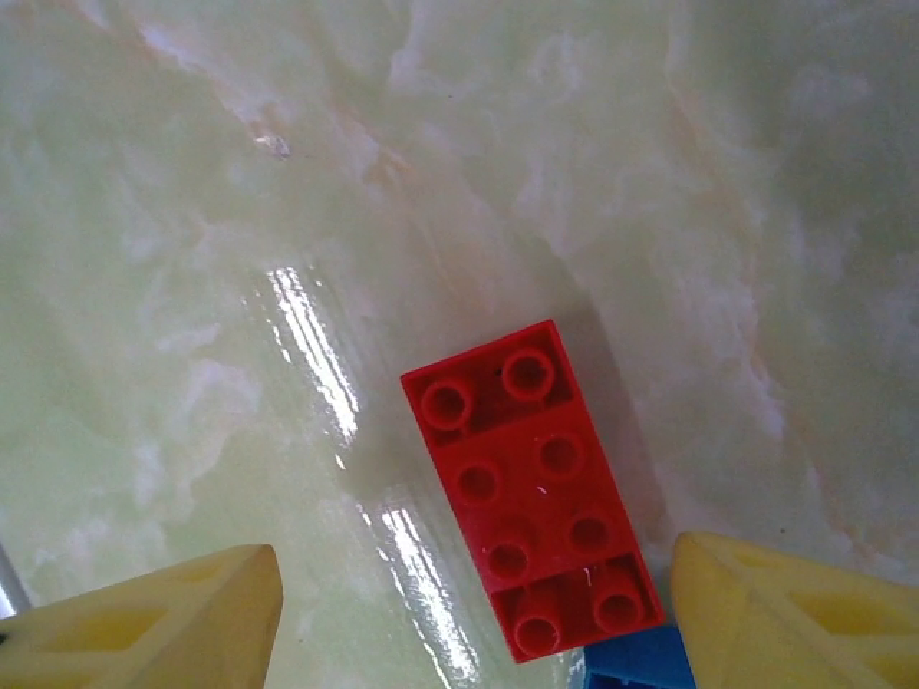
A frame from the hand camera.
Hit the blue brick located at (639,661) sideways toward the nearest side edge of the frame. Which way is that, right or left?
right
If the picture loses rows of pixels from its bottom, does the blue brick located at (639,661) outlast the red brick located at (534,488)?
no
